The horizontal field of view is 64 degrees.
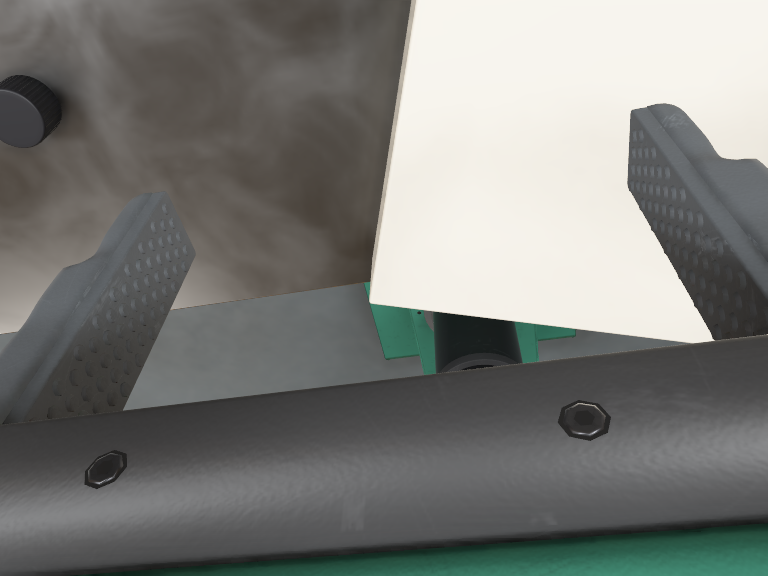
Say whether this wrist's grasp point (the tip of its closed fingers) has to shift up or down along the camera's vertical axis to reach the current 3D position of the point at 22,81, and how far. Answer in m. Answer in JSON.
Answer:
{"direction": "up", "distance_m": 0.080}

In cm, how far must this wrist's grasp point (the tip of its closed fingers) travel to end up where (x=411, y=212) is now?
15.8

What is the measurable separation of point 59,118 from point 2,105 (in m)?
0.03

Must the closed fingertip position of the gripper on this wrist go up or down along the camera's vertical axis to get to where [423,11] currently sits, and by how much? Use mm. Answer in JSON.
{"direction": "up", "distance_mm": 87}

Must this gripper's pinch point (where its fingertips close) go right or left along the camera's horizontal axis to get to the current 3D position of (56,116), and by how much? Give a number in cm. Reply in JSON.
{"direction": "left", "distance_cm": 17.4}

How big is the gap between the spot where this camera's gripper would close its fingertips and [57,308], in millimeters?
78

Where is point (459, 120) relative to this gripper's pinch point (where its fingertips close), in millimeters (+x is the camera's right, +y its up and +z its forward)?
(32, 51, 126)

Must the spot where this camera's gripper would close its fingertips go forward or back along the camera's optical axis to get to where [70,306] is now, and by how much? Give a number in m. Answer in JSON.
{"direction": "back", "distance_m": 0.033}

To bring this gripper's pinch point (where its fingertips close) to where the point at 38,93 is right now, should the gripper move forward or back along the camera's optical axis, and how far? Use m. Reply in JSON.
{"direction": "forward", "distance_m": 0.160}

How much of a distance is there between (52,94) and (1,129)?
0.03 m

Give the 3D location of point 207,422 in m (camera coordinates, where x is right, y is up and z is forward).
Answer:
(-0.020, -0.015, 0.069)

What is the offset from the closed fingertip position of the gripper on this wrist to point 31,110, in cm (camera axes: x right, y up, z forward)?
(-17.8, 6.4, 15.6)

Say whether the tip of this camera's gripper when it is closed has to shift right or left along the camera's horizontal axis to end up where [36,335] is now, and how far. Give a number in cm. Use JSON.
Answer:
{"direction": "left", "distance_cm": 6.6}

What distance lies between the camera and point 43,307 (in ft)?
0.39

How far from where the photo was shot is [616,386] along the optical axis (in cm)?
6.1

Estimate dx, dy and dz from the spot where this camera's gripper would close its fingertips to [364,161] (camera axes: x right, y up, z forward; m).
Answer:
(-0.013, 0.046, 0.189)

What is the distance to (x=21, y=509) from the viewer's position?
64mm

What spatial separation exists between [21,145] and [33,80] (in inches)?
1.33

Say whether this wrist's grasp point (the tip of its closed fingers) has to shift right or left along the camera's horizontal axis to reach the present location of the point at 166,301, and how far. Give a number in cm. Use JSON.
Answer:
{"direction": "left", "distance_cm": 5.4}

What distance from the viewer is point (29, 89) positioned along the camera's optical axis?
1.013 feet
